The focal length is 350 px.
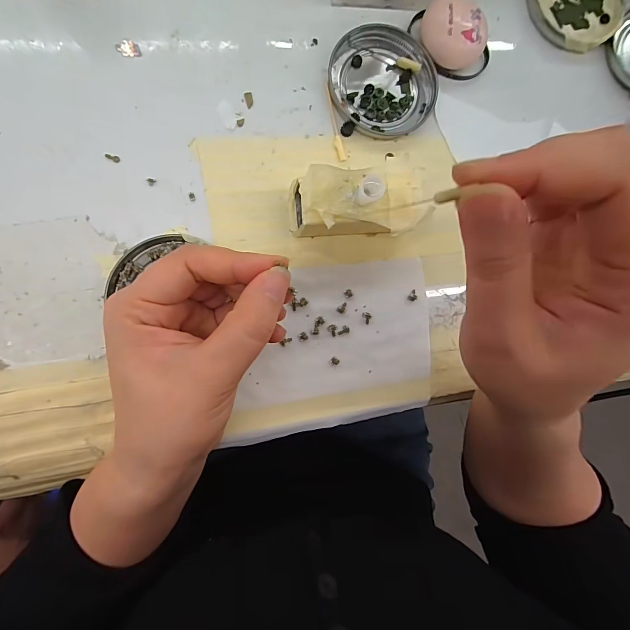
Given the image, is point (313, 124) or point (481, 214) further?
point (313, 124)

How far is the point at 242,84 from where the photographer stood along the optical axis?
23.3cm

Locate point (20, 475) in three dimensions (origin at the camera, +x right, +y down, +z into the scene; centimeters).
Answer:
(-17.2, 9.3, 20.1)

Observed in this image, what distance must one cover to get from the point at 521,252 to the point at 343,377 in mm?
151

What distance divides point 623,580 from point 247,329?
29.6 cm

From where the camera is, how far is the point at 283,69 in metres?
0.239

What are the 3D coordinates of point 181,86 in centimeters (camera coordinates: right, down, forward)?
(-9.0, -15.3, 22.5)

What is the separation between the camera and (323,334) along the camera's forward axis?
24.1cm

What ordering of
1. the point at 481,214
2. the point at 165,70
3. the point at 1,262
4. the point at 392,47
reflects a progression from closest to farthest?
the point at 481,214
the point at 1,262
the point at 165,70
the point at 392,47

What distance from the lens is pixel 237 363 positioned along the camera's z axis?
14.5 cm

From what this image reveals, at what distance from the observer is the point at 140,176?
8.61 inches

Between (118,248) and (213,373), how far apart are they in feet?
0.420

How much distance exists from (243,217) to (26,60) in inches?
6.33

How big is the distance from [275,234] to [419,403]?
0.513 feet

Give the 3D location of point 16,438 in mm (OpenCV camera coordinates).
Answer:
(-172, 71, 197)

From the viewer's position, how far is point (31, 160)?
20.6 cm

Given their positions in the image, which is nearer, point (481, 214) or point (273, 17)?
point (481, 214)

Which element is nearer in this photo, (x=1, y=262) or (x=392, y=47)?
(x=1, y=262)

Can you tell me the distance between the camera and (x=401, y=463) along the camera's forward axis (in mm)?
390

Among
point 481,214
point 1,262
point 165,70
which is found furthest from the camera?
point 165,70

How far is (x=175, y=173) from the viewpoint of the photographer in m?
0.223

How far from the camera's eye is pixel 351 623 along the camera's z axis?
0.189 m

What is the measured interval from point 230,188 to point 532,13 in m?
0.282
